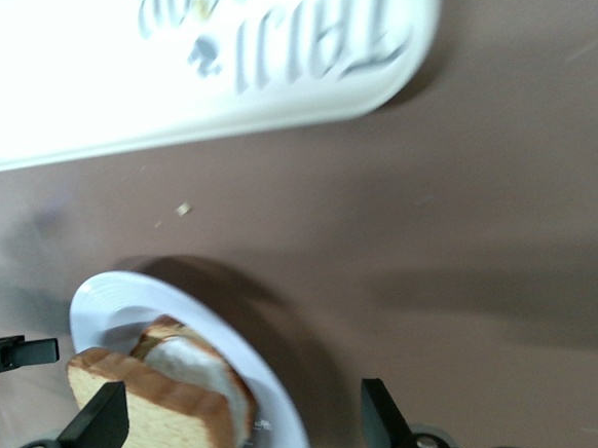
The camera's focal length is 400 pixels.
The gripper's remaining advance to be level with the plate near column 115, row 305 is 12.0 centimetres.
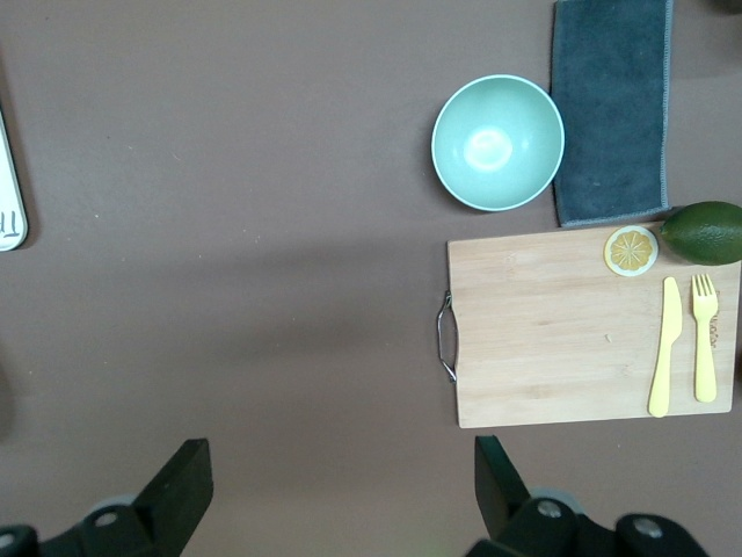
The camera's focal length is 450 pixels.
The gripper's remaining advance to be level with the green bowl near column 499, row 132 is 34.7 centimetres.
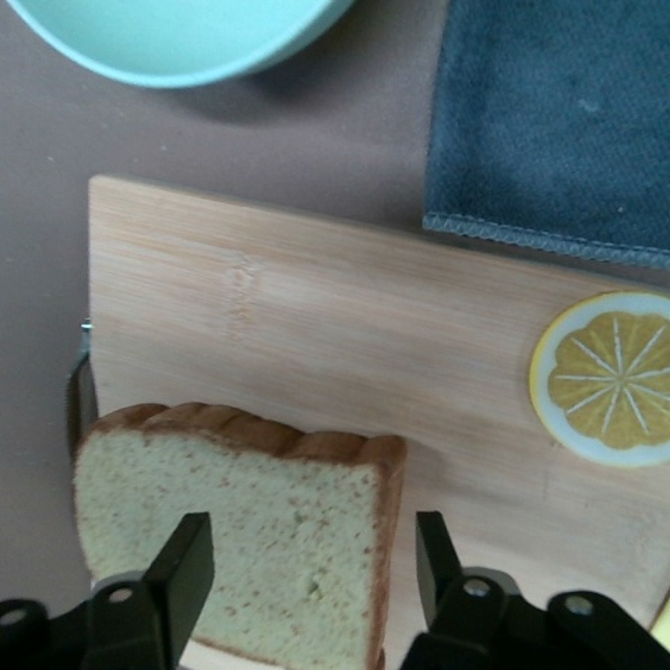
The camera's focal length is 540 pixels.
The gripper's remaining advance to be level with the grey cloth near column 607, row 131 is 0.9 centimetres.
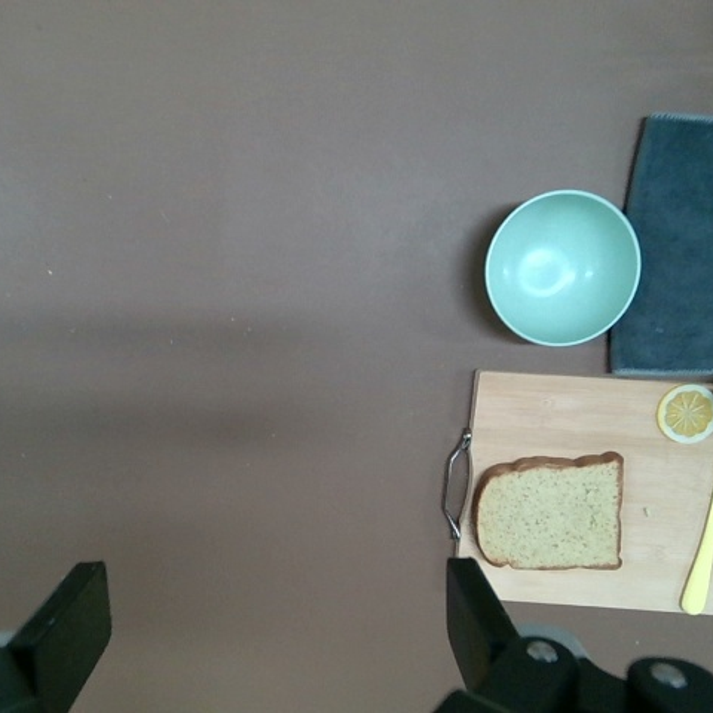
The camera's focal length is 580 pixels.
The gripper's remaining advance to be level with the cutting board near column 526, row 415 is 38.7 centimetres.
